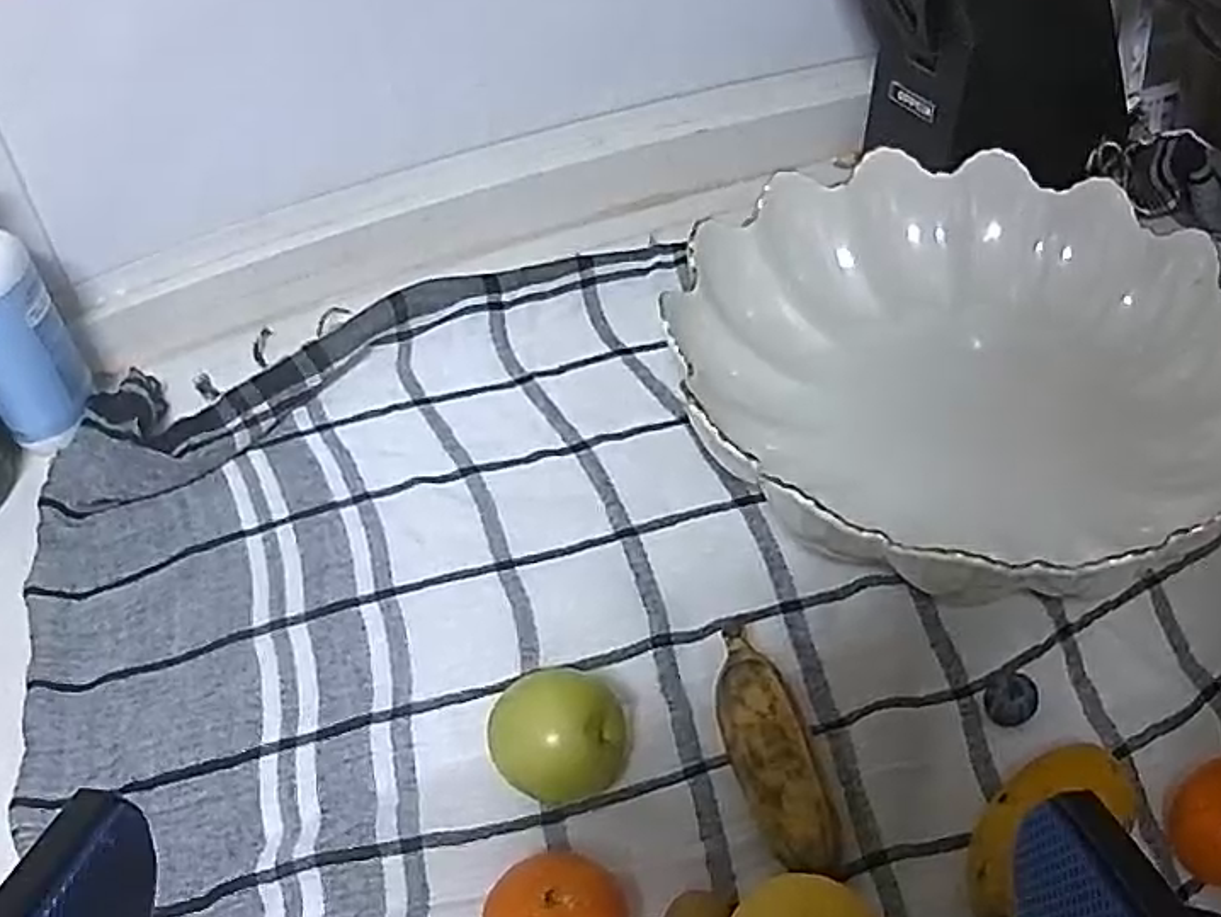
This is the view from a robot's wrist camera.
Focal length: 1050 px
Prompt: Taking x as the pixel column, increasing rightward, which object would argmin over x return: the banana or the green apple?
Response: the green apple

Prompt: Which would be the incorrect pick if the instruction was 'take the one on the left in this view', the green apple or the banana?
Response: the banana

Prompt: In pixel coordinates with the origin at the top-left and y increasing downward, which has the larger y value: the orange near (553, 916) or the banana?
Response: the orange

